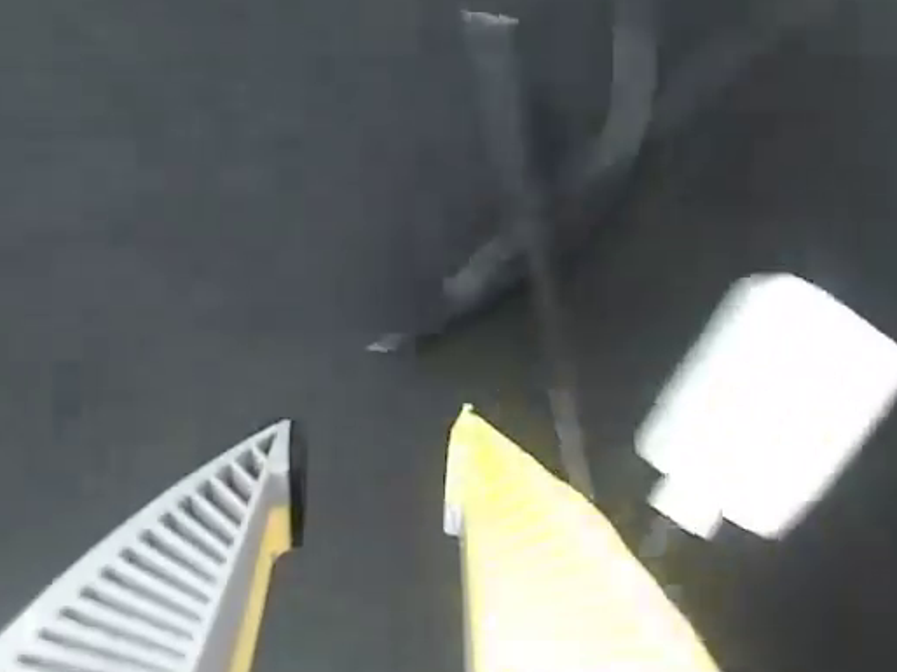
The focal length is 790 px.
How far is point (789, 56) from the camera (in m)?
0.18
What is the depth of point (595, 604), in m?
0.09
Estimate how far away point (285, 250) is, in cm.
18.6
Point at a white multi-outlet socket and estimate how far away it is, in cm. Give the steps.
Location: (770, 404)
Opposite edges: (680, 526), (843, 304)
Apparent span = sqrt((843 - 680)^2 + (526 - 304)^2) = 275 px
Physical span ≈ 6.2 cm
Distance from the camera = focal length * physical span / apparent span = 790 * 6.2 / 275 = 17.8 cm
